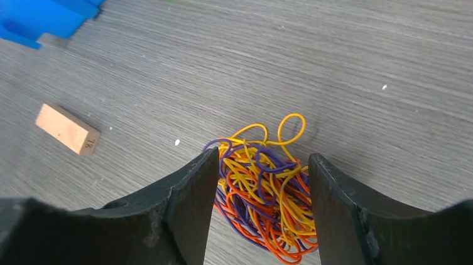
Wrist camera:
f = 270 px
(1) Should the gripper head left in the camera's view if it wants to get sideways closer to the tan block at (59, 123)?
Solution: Yes.
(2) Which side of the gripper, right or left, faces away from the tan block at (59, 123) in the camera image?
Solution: Right.
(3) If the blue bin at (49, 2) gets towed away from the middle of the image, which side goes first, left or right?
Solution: Left.
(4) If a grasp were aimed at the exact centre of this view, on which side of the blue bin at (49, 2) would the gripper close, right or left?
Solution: Right.
